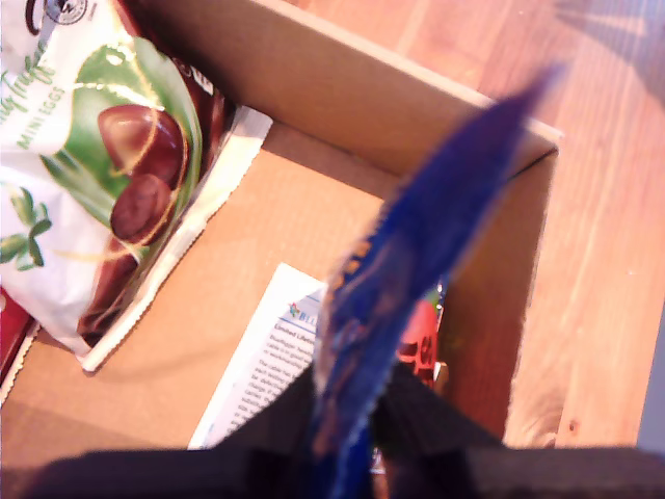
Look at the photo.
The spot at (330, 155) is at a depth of 22 centimetres.
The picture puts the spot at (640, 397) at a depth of 23 centimetres.
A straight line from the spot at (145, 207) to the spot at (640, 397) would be 24 centimetres long.
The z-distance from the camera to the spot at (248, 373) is 19 centimetres.
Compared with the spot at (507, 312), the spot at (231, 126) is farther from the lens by 5 centimetres.
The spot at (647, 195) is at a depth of 26 centimetres.
